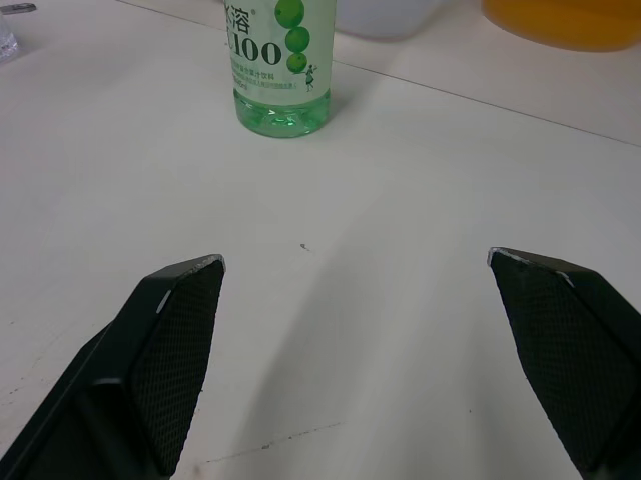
From this vantage point, how far off is the spot at pixel column 493, row 263, in cm? Digits only.
10.3
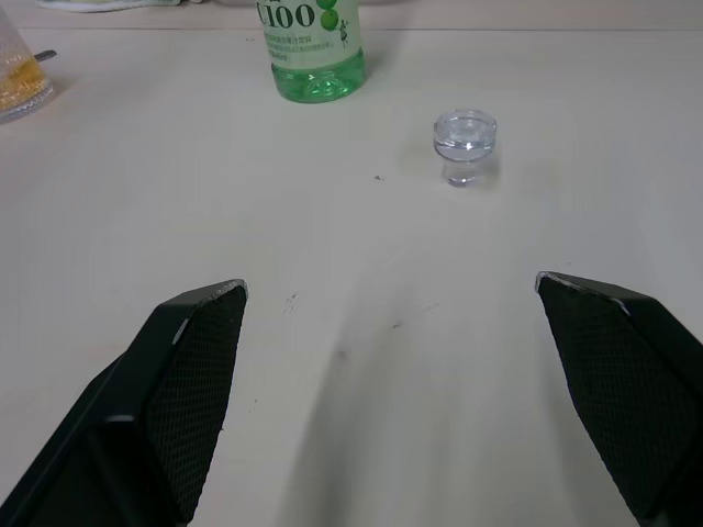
From this vantage point, how far off is the spot at pixel column 47, row 124, in cm? Digits only.
31.7
